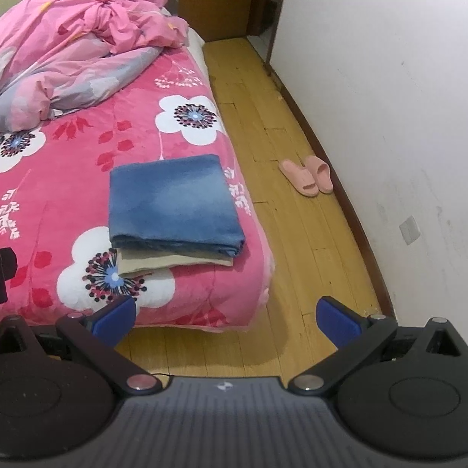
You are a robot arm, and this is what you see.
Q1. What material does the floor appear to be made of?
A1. Wood or wood-look planks

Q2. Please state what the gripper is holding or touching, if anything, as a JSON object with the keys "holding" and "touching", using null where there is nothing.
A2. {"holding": null, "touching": null}

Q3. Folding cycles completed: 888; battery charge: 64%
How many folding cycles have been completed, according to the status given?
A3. A total of 888 folding cycles have been completed.

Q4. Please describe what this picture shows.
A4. An open black gripper with blue-tipped fingers faces a bed with a pink floral cover, on which folded clothes lie, while a pair of pink slippers rests on the floor near a white wall.

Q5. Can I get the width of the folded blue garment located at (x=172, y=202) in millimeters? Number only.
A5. 229

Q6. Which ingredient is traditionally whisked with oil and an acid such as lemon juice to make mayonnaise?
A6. Egg yolk

